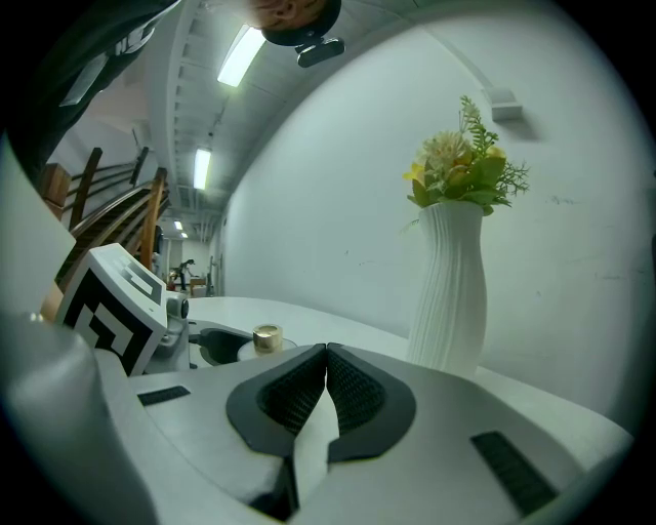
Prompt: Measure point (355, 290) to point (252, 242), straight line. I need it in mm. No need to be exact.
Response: Around 1093 mm

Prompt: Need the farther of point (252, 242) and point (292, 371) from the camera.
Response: Point (252, 242)

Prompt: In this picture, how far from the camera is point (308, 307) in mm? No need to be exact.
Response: Around 729 mm

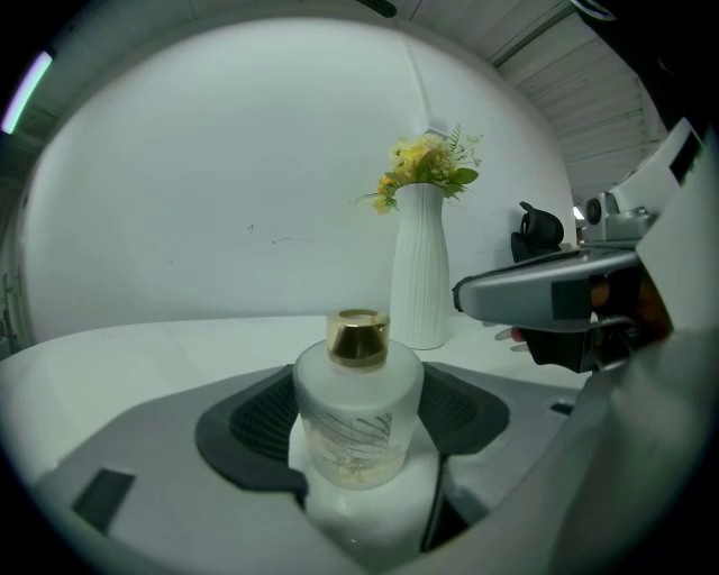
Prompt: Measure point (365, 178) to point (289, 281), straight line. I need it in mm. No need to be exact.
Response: Around 345 mm

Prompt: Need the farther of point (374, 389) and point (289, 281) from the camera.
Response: Point (289, 281)

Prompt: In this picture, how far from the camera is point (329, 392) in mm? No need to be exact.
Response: Around 61 mm

